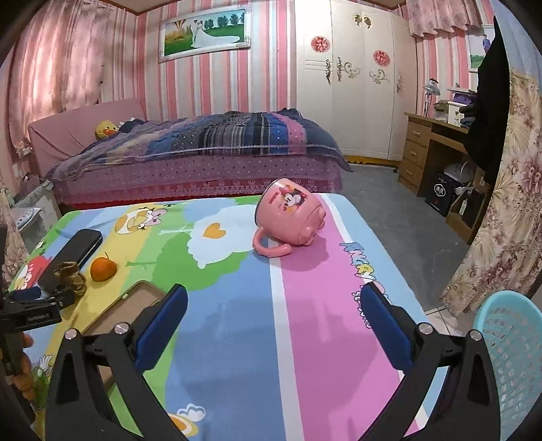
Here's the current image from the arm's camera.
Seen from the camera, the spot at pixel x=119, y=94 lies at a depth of 1929 mm.
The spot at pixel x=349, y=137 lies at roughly 2197 mm from the camera.
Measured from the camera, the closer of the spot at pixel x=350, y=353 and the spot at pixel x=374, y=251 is the spot at pixel x=350, y=353.
